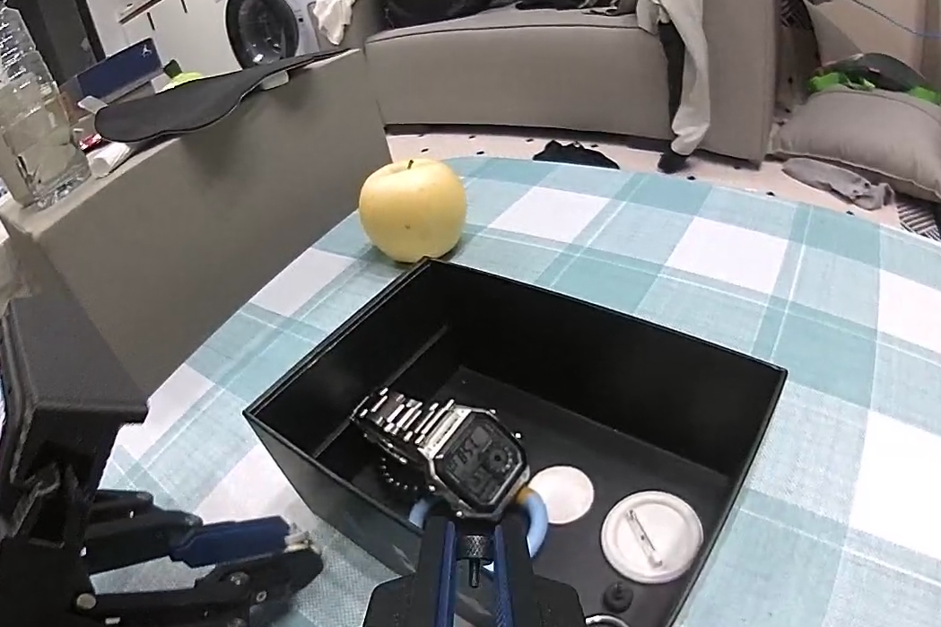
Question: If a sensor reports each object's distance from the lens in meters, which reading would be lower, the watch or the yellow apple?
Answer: The watch.

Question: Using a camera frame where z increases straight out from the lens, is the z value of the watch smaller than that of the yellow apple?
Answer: Yes.

